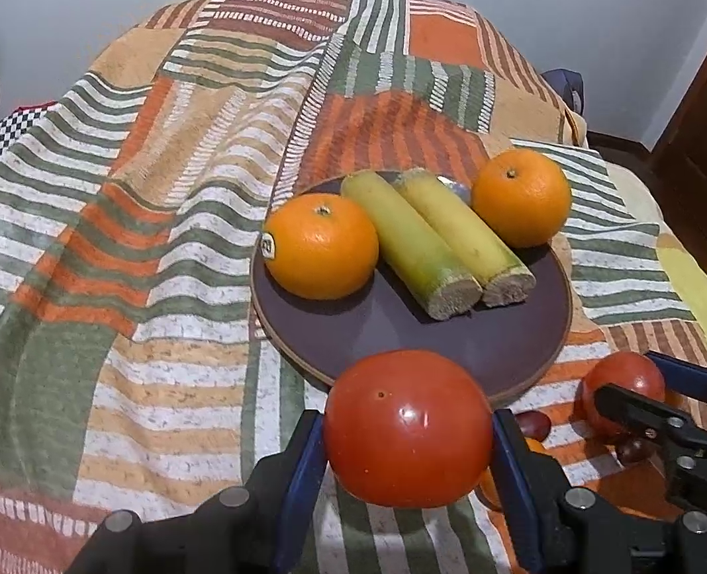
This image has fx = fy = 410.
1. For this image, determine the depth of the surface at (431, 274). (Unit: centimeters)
roughly 20.8 centimeters
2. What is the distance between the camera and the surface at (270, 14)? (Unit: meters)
roughly 0.450 meters
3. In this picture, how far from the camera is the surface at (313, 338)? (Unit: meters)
roughly 0.205 meters
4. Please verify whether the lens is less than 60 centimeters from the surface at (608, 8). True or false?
false
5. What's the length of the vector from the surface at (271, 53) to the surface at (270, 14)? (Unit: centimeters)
roughly 9.4 centimeters
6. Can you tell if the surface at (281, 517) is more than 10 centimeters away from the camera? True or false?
false
